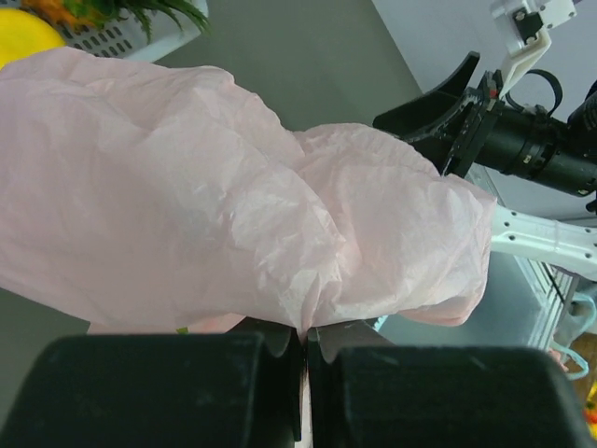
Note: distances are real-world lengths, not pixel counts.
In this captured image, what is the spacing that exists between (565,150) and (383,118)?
7.17 inches

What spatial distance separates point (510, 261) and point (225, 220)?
84.0 cm

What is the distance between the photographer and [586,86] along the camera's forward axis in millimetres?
543

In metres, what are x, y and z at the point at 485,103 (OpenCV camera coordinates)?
(0.141, -0.088, 0.272)

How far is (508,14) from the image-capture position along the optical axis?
27.1 cm

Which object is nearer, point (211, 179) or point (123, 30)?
point (211, 179)

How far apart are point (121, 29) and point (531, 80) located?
0.637 meters

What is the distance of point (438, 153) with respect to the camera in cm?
30.8

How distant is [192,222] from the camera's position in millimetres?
114

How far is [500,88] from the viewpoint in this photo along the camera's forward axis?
0.287m

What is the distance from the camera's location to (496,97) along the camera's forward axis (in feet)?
0.913

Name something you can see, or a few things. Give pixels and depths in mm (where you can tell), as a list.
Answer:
- bag (205, 196): 113 mm
- yellow fruit (23, 42)

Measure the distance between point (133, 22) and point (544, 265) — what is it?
95.4 cm

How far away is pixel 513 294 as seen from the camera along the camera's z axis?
30.65 inches

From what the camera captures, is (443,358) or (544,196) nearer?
(443,358)

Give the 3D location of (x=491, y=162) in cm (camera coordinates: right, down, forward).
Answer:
(17.2, -5.0, 32.1)

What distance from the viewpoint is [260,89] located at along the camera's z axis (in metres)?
0.492

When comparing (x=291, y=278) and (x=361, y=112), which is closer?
(x=291, y=278)
